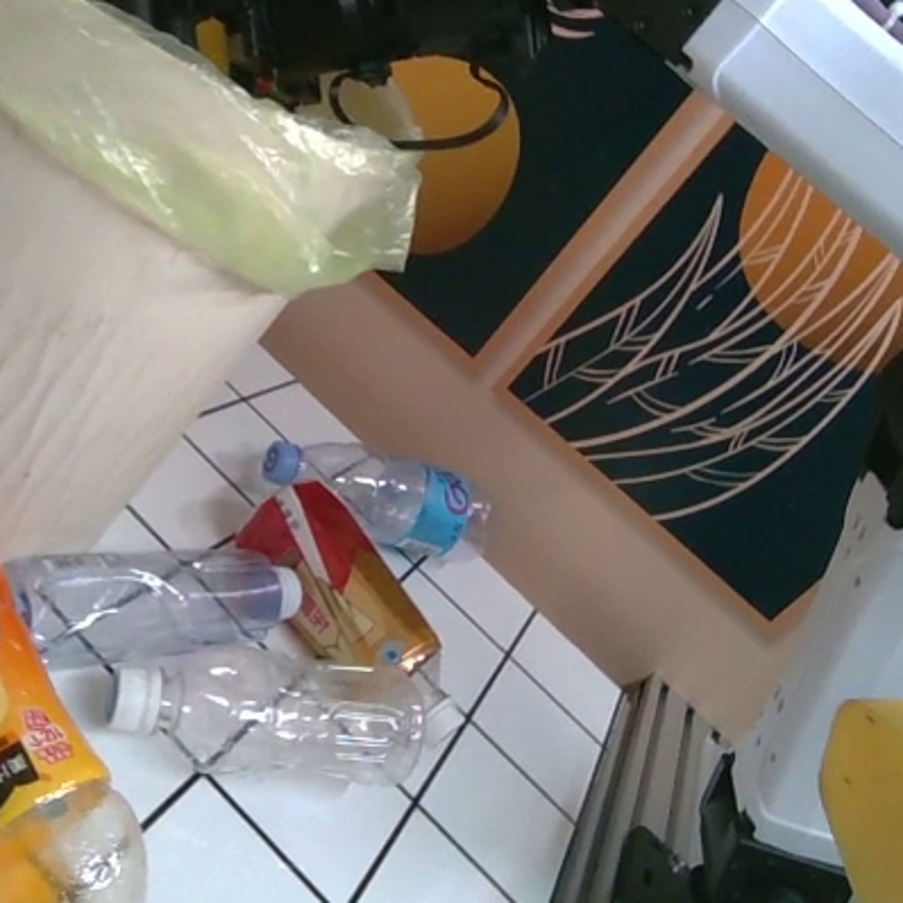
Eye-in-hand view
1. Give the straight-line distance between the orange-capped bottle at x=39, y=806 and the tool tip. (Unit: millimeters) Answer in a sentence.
Measured from the fingertips, the orange-capped bottle at x=39, y=806 is 294 mm away.
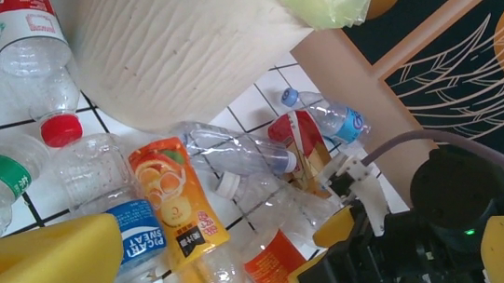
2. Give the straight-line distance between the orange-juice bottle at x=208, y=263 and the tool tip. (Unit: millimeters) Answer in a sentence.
Measured from the fingertips, the orange-juice bottle at x=208, y=263 is 288 mm away.
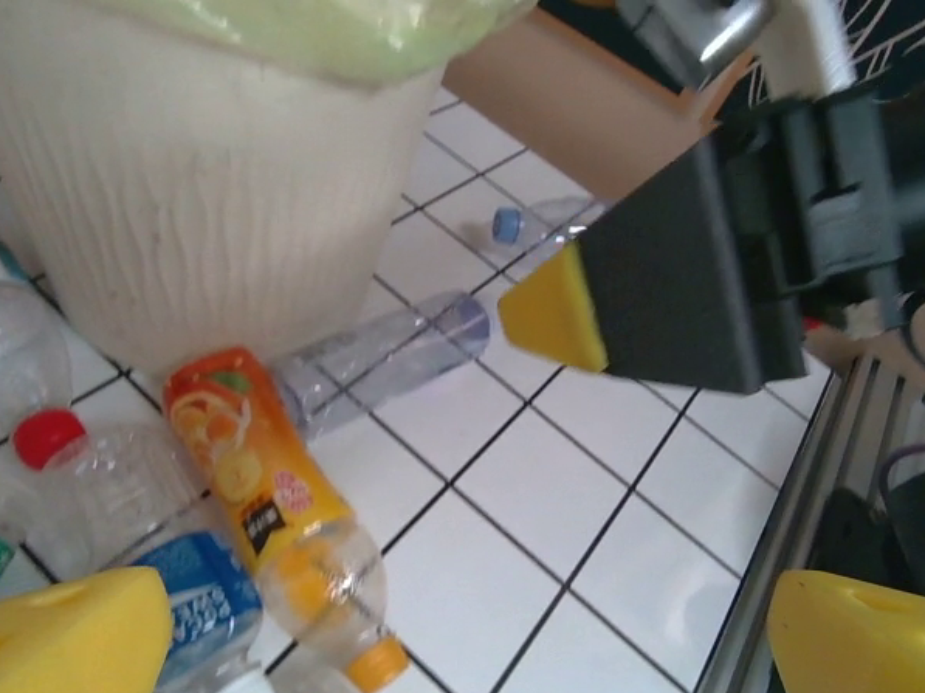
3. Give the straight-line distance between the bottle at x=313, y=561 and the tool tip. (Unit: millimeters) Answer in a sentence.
Measured from the fingertips, the bottle at x=313, y=561 is 236 mm away.
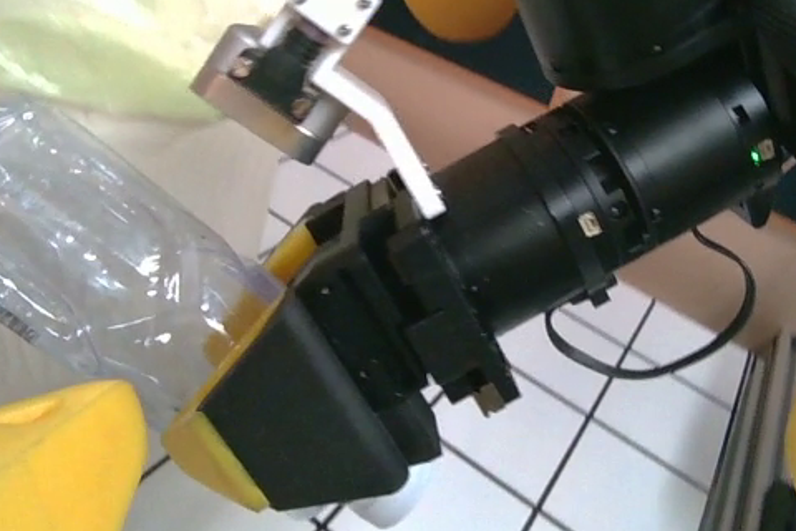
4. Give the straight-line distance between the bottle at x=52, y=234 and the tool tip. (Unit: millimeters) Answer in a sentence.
Measured from the fingertips, the bottle at x=52, y=234 is 152 mm away.
